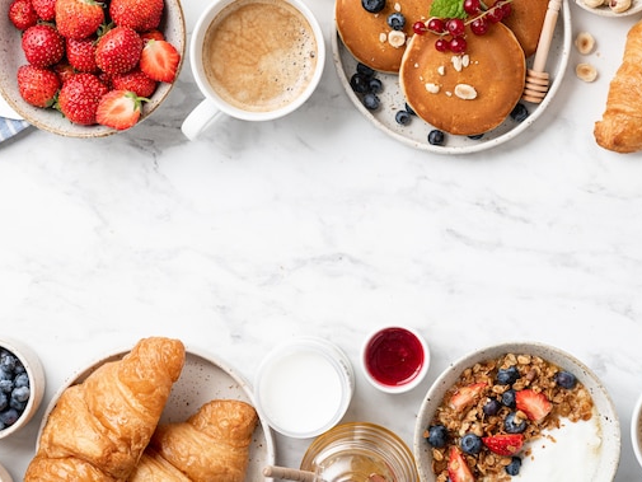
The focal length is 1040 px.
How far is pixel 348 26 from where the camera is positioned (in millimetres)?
2402

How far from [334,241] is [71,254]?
653 mm

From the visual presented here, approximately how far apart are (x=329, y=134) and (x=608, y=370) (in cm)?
88

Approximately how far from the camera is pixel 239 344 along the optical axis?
2.55 meters

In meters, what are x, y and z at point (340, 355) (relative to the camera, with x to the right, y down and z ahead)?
(0.05, 0.27, 2.48)

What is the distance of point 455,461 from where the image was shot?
7.73 ft

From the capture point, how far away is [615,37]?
2451mm

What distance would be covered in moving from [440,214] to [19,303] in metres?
1.06

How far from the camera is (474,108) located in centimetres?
240

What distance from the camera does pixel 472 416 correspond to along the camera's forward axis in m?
2.36

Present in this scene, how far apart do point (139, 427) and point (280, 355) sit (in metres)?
0.37

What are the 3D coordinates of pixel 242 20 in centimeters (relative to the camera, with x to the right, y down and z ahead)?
(-19, -52, 244)

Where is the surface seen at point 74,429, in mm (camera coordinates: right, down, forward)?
(-560, 427, 2357)

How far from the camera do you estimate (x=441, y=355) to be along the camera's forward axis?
2515 millimetres

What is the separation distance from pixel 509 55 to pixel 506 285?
1.81 feet

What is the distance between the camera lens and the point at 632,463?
8.08 ft

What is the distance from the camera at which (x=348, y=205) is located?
253cm

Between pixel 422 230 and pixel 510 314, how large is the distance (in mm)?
293
